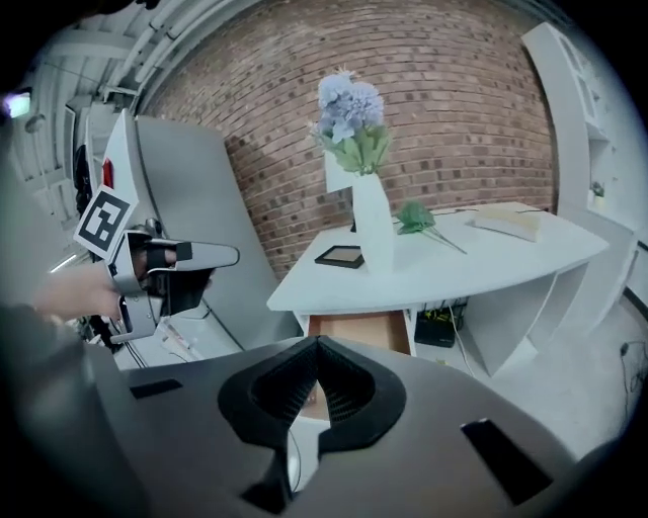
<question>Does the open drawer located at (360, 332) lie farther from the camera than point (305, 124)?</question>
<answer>no</answer>
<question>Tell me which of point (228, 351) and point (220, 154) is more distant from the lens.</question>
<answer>That's point (220, 154).</answer>
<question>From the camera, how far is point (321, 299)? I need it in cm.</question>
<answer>Close to 32.9cm.</answer>
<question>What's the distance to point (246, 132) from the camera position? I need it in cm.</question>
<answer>67.2cm, roughly.</answer>
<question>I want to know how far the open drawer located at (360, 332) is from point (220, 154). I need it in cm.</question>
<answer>My estimate is 107.1cm.</answer>
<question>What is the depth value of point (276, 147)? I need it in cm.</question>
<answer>Point (276, 147) sits about 69.7cm away.</answer>
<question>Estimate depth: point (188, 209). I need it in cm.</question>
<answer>Close to 47.3cm.</answer>
